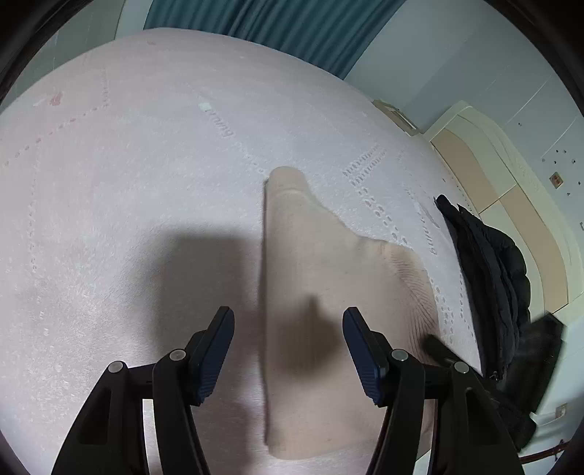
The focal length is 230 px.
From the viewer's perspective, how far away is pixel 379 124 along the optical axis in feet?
2.720

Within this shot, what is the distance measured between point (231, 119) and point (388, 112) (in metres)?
1.225

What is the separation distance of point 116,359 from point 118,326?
0.093 feet

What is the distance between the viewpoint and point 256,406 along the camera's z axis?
0.159 m

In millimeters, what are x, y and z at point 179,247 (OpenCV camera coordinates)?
(-105, -6, 199)

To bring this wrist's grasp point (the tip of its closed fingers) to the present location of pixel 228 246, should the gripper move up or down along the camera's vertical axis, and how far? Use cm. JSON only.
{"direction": "up", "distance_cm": 4.3}

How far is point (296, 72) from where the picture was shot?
752 millimetres

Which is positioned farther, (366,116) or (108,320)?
(366,116)

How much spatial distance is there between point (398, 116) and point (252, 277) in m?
1.604

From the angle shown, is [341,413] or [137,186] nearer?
[341,413]

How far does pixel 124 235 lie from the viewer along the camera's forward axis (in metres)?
0.179

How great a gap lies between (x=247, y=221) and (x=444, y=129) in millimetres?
1896

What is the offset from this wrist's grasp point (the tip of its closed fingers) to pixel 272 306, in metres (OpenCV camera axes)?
(-0.014, 0.011, 0.065)

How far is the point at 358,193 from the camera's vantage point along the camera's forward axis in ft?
1.344

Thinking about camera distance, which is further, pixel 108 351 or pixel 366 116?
pixel 366 116

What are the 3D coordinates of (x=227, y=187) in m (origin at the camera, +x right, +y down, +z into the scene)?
(-0.076, -0.082, 0.262)

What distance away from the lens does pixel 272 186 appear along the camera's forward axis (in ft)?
0.876

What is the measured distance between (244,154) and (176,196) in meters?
0.137

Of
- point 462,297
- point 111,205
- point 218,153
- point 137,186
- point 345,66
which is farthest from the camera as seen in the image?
point 345,66

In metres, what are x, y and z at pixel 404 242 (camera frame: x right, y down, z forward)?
(0.231, -0.023, 0.407)

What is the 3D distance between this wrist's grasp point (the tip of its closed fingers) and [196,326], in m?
0.094

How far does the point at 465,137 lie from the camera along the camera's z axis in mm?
1097

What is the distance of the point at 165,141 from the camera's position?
0.848 feet

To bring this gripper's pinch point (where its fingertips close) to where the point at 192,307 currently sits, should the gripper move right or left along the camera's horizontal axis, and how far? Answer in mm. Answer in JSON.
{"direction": "left", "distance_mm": 83}

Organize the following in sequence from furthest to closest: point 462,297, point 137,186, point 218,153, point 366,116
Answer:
point 366,116 > point 462,297 > point 218,153 > point 137,186

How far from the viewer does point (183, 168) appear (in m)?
0.249

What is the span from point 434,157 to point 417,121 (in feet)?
2.571
